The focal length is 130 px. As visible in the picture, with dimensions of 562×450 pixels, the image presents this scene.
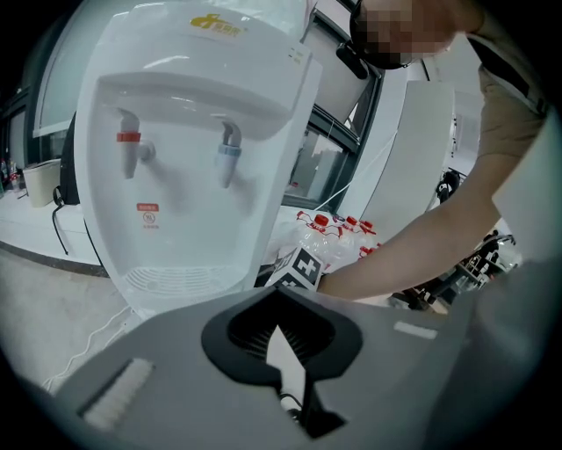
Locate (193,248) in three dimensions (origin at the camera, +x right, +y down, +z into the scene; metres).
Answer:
(-0.150, 0.043, 0.208)

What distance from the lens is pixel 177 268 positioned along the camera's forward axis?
8.20 inches

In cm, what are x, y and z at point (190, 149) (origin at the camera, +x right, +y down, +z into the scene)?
(-11.2, -9.5, 13.9)

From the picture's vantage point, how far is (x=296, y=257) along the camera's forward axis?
223mm

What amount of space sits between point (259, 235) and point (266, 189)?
82 millimetres

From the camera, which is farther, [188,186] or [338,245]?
[338,245]

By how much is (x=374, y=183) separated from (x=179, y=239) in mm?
1266

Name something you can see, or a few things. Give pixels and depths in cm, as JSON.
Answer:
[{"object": "dispenser", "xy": [192, 157], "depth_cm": 14.5}]

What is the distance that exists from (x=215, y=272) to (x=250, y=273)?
7.2 cm

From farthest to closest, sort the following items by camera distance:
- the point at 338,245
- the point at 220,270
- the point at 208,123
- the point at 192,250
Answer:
the point at 338,245, the point at 220,270, the point at 192,250, the point at 208,123

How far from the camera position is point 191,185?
0.163 m

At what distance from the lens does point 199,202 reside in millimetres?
179

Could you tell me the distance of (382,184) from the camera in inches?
34.75

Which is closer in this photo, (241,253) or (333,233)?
(241,253)

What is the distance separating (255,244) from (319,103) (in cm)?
118.0

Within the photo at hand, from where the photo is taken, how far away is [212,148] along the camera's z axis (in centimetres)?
14.9

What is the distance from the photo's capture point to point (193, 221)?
0.188 metres

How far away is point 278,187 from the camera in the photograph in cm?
19.7
